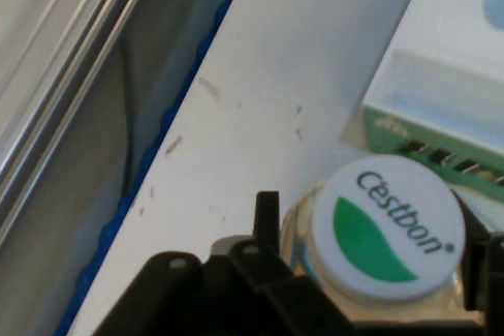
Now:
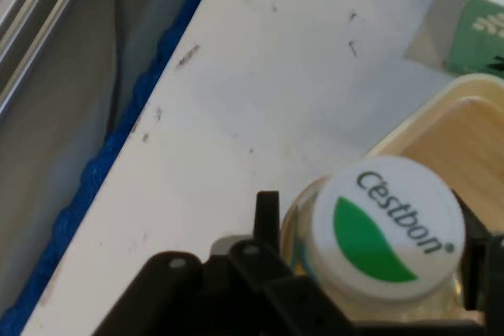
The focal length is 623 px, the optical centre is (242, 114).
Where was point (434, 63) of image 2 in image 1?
[362, 146]
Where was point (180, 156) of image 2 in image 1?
[169, 226]
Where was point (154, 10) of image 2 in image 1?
[156, 93]
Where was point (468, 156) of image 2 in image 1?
hidden
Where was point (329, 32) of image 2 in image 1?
[282, 123]
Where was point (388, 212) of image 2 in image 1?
moved
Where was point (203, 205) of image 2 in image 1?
hidden
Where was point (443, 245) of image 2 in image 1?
moved
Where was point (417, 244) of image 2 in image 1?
moved
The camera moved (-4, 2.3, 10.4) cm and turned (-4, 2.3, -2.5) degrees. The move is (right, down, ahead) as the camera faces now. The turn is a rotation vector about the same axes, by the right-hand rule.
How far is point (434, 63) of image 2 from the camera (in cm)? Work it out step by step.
In image 1: (362, 146)
Lens distortion: small
Corrected for the turn = (362, 146) rotated by (4, -2.3, 2.5) degrees = (336, 107)
Disparity in x = 336 − 434 = -98 px
Pixels from centre = 336 − 242 = 94 px
Depth = (focal length × move right − pixels from centre × move ahead) / disparity = (623 × (-4) − 94 × 10.4) / (-98) = (-2492 − 977.6) / (-98) = -3469.6 / (-98) = 35.4 cm
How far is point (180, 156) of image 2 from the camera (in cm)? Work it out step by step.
In image 1: (169, 226)
Lens distortion: small
Corrected for the turn = (169, 226) rotated by (4, -2.3, 2.5) degrees = (140, 178)
Disparity in x = 140 − 180 = -40 px
Pixels from centre = 140 − 242 = -102 px
Depth = (focal length × move right − pixels from centre × move ahead) / disparity = (623 × (-4) − (-102) × 10.4) / (-40) = (-2492 − (-1060.8)) / (-40) = -1431.2 / (-40) = 35.8 cm
